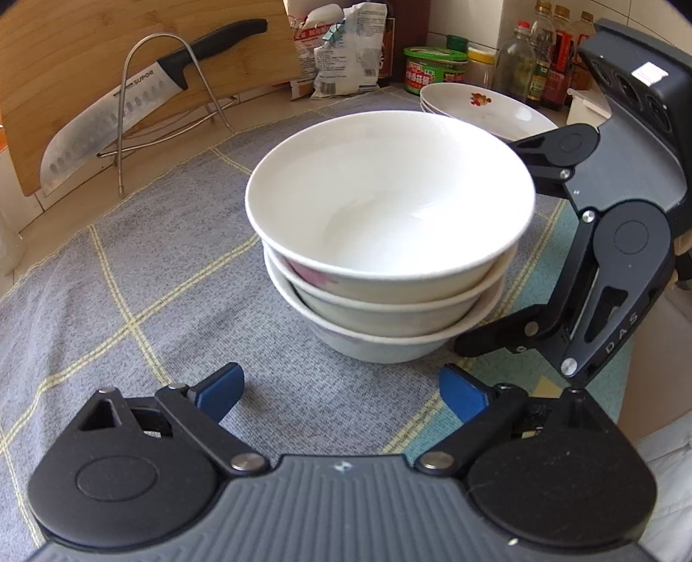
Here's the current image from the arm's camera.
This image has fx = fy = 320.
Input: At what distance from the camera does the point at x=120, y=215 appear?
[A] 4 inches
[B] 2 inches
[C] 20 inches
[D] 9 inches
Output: D
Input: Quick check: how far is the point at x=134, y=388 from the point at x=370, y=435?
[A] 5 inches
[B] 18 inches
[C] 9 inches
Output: A
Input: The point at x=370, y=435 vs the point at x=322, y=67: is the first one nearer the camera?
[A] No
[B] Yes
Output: B
